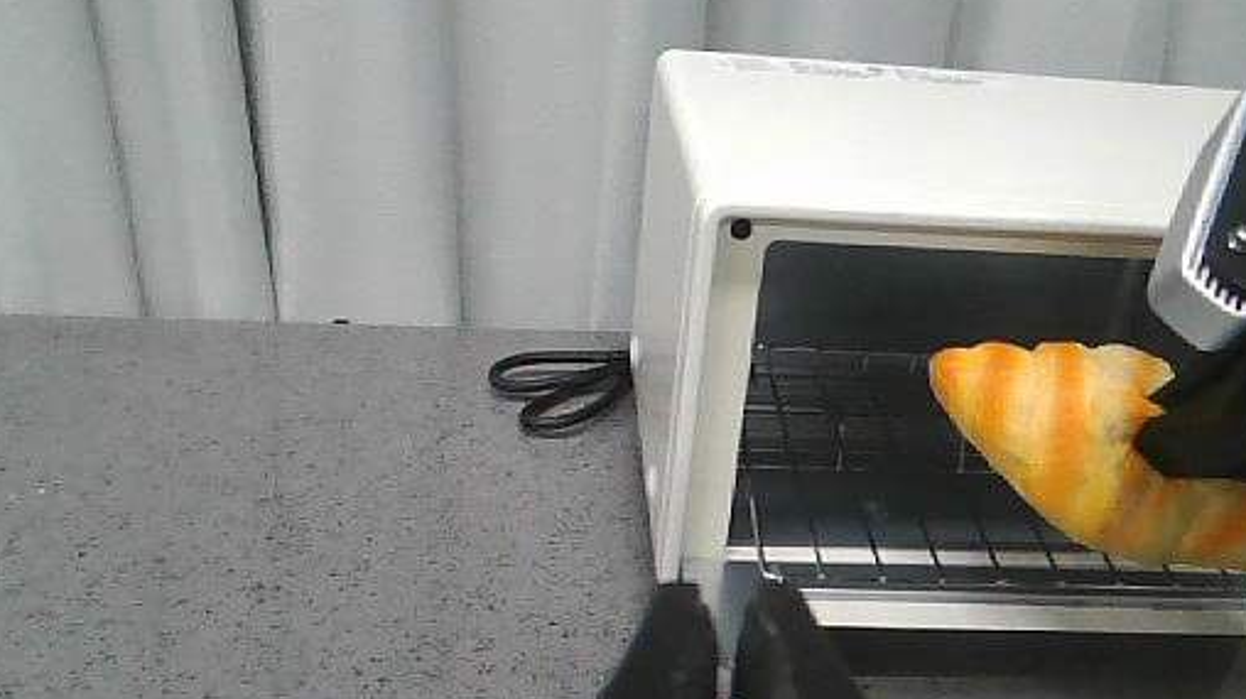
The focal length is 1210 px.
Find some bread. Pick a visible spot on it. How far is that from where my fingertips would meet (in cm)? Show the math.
Where the fingertips would meet: at (728, 669), depth: about 11.6 cm
Bread: at (1055, 413), depth: about 40.4 cm
Ahead = object depth - fingertip depth = 40.4 - 11.6 = 28.8 cm
Right of the fingertips: about 10.8 cm
Down from the fingertips: about -0.4 cm
Distance = sqrt(ahead^2 + right^2 + down^2) = sqrt(28.8^2 + 10.8^2 + (-0.4)^2) = 30.8 cm
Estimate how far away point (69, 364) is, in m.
0.648
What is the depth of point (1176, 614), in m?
0.498
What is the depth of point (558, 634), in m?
0.504
